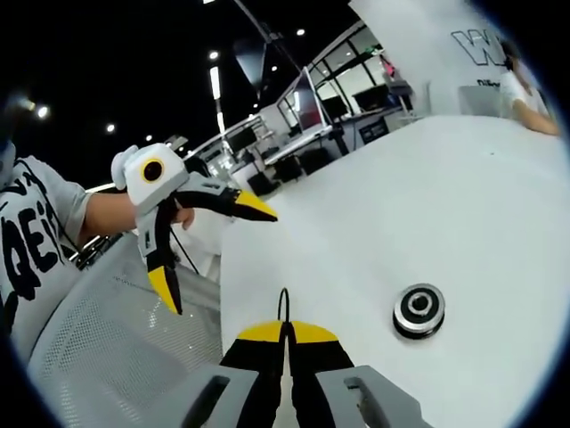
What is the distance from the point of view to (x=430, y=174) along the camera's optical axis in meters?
0.257

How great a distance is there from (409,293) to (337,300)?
0.072 metres

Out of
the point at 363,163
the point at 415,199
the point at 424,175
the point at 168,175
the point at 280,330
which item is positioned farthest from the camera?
the point at 363,163

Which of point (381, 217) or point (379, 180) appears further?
point (379, 180)

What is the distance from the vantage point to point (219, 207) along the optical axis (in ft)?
0.640

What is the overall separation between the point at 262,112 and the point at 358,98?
2567 mm

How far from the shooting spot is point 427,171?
0.267 meters

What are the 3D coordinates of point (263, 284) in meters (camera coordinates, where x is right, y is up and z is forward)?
(-0.032, -0.078, 0.241)

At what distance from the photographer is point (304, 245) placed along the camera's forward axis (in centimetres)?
27.3

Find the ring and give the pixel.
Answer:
(283, 304)

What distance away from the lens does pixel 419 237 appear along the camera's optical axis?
6.86 inches

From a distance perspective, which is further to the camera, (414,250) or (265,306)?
(265,306)

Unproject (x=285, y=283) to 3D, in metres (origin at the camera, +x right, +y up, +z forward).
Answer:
(-0.002, -0.070, 0.226)

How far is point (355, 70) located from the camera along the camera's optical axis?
2186 mm

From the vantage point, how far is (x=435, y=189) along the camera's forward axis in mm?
219

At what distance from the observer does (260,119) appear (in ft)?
13.179

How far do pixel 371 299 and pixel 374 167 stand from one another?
0.343 meters

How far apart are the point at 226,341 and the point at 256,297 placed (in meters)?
0.070
